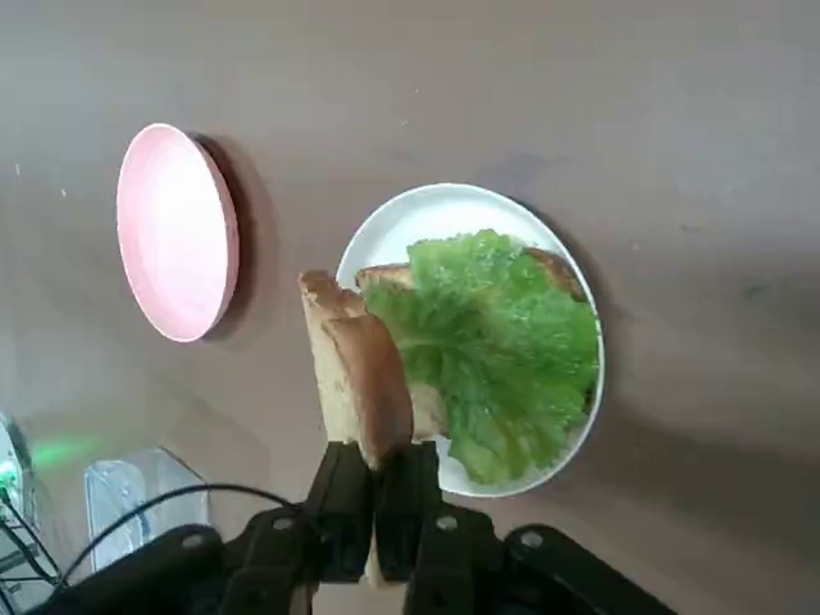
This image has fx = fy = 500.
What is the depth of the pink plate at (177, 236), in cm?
44.5
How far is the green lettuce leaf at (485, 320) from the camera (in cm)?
25.7
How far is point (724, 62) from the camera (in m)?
0.205
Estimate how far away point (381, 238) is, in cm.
31.7
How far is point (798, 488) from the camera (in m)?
0.212
